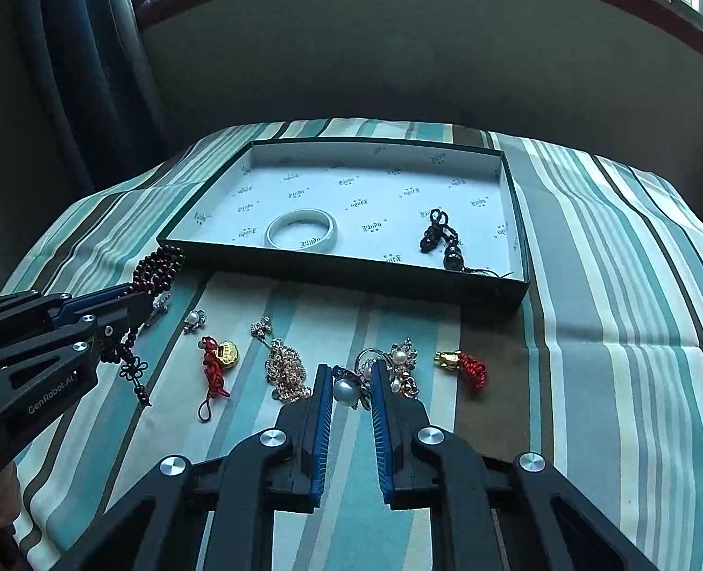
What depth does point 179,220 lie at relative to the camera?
31.8 centimetres

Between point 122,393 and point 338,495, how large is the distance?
194 millimetres

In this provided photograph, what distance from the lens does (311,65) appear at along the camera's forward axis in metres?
0.690

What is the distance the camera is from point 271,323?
25.2 centimetres

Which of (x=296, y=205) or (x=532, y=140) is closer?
(x=296, y=205)

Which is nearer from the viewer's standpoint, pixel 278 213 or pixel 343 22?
pixel 278 213

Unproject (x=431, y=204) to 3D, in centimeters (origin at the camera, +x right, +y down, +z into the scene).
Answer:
(8.5, -8.6, 33.4)

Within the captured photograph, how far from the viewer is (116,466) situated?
0.564 feet

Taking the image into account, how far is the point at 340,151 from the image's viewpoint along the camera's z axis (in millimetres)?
399

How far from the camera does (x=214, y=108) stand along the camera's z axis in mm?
818

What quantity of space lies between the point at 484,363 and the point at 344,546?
0.149 metres

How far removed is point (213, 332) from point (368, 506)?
0.584 feet

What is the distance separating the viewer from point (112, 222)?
400 millimetres

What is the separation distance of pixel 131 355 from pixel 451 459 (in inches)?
6.82

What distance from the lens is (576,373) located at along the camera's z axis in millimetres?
191

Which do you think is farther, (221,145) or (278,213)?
(221,145)

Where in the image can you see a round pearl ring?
[346, 391]

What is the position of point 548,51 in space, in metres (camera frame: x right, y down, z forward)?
(0.458, -0.548, 0.514)
